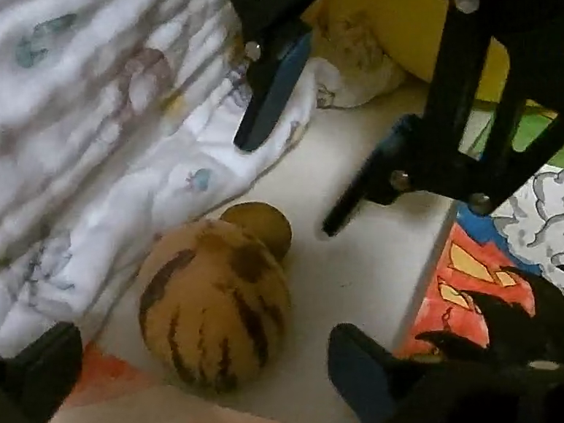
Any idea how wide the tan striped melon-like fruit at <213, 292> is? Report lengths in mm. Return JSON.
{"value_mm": 49}
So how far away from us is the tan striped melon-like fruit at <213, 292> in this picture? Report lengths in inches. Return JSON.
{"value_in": 5.9}
